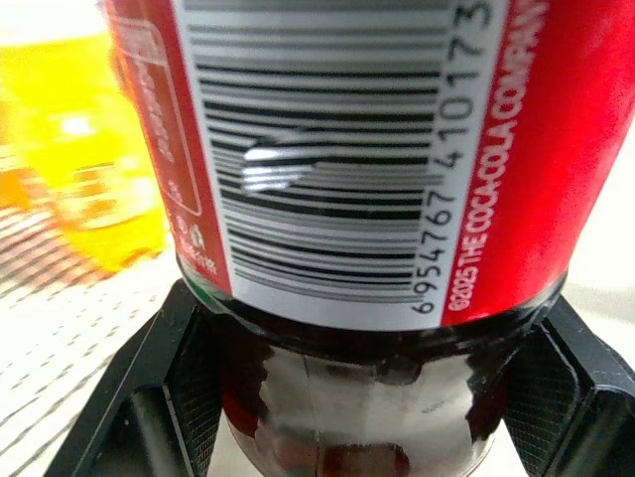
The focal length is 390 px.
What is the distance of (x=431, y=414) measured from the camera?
6.0 centimetres

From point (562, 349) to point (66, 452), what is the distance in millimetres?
75

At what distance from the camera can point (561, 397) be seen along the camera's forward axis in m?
0.061

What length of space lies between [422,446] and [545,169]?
0.153 feet

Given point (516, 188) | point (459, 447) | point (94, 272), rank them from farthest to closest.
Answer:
point (94, 272) → point (459, 447) → point (516, 188)

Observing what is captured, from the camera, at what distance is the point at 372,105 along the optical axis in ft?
0.136

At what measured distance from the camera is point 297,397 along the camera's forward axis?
0.060 metres

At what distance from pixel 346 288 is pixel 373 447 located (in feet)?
0.094

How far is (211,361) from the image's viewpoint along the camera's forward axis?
0.230 feet

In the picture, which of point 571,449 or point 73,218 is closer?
point 571,449

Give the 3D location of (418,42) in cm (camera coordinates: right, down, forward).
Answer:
(1.0, -1.9, 3.8)

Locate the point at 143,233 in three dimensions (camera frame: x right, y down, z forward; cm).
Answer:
(-9.3, -0.4, 20.9)

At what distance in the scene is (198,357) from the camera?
6.6 centimetres

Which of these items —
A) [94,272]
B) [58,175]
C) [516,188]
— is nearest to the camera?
[516,188]

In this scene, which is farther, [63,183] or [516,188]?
[63,183]

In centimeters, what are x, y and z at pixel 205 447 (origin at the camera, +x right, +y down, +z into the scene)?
(-2.0, 3.8, 7.1)

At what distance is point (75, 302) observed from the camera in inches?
7.80

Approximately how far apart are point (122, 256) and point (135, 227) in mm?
21

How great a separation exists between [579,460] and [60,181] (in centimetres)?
20.7

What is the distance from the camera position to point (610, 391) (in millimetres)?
55

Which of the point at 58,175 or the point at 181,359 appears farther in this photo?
the point at 58,175

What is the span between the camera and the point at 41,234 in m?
0.245
